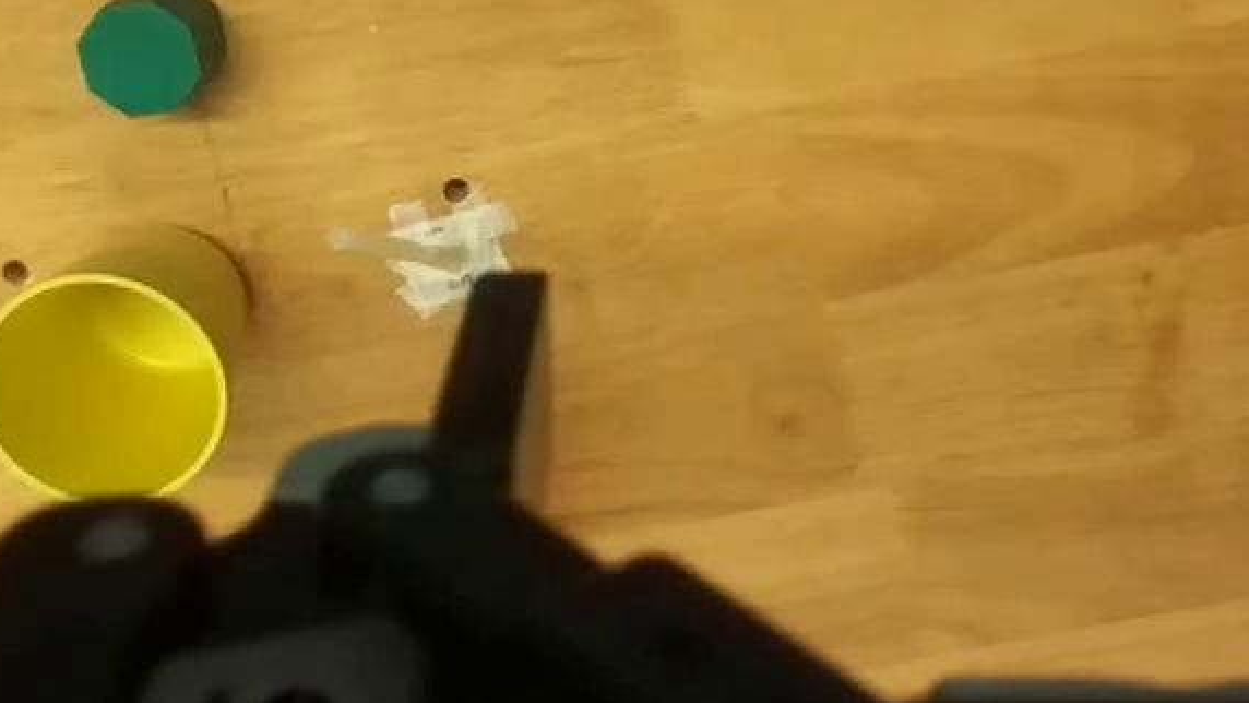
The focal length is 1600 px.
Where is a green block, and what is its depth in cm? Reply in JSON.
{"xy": [156, 42], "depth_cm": 51.1}
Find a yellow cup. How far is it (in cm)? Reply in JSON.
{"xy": [99, 374], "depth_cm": 55.7}
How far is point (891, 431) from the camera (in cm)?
59.7
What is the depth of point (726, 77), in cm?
55.9
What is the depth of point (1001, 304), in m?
0.58
